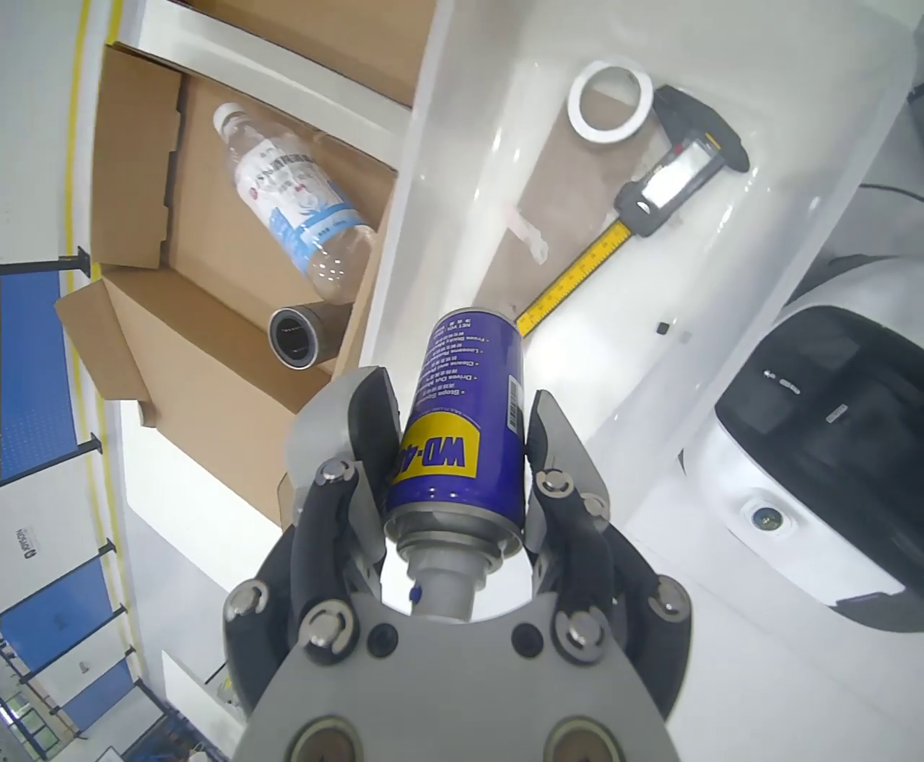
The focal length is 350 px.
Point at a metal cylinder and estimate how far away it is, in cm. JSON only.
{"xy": [295, 337], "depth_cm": 29.2}
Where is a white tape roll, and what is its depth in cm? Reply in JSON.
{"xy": [608, 100], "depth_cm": 20.8}
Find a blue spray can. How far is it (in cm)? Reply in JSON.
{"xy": [467, 424], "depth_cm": 11.2}
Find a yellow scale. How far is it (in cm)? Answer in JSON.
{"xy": [670, 188], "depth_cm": 20.5}
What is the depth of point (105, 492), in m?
2.751
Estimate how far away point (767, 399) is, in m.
0.637
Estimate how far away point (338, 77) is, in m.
0.261
